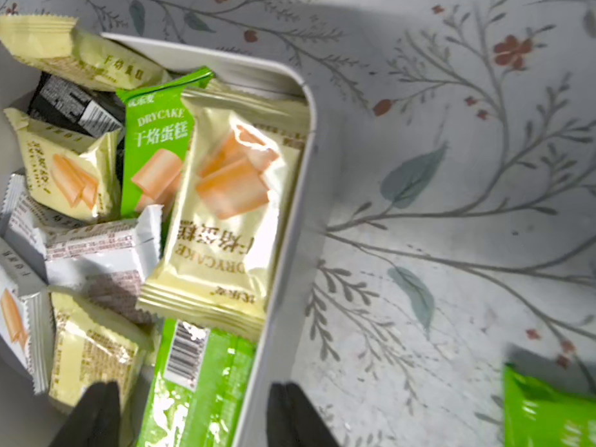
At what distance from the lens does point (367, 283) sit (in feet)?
0.667

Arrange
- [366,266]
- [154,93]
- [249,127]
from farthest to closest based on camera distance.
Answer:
[366,266]
[154,93]
[249,127]

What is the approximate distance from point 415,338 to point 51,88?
20.8cm

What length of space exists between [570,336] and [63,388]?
8.16 inches

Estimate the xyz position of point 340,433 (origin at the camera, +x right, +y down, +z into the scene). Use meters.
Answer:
(0.014, 0.080, 0.204)

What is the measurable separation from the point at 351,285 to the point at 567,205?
84mm

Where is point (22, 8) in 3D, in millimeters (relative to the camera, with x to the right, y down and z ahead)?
(-194, -142, 259)

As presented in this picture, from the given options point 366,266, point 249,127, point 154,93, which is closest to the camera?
point 249,127

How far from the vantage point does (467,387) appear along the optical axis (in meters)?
0.194

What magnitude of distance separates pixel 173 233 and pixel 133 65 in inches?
2.92

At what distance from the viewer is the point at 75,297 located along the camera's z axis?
0.186 meters

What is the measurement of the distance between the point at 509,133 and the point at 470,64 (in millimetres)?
31

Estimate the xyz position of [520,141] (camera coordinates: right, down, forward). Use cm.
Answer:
(8.4, -3.2, 19.2)

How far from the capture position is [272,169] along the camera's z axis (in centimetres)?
15.7

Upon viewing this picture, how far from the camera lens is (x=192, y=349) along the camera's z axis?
0.177 metres

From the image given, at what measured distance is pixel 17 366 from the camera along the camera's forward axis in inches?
9.34

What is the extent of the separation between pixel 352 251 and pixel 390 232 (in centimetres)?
1.8

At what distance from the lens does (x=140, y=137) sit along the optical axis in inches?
7.41

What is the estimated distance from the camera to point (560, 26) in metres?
0.190

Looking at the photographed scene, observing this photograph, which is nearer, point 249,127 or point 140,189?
point 249,127

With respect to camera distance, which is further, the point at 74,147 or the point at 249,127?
the point at 74,147

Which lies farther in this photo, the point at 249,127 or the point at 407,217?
the point at 407,217

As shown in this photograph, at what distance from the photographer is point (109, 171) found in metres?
0.195
